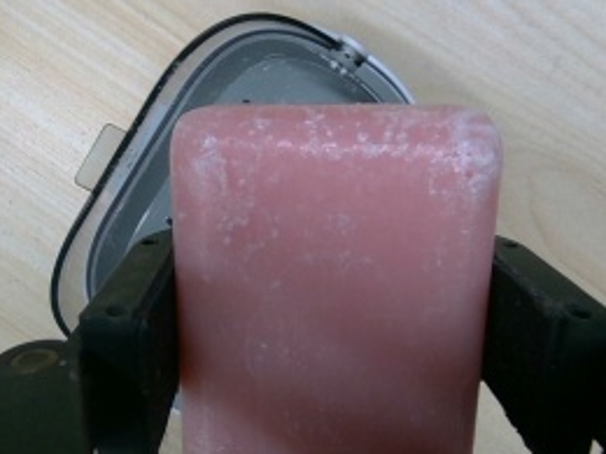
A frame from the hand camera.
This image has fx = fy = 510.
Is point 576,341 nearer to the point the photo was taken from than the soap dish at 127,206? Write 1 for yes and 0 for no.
1

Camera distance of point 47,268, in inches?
8.4 in

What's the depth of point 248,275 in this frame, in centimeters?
7.5 cm

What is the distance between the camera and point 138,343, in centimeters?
6.8 cm

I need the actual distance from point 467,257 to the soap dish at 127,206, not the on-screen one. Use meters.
0.130 m

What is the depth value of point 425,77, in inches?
7.6 in

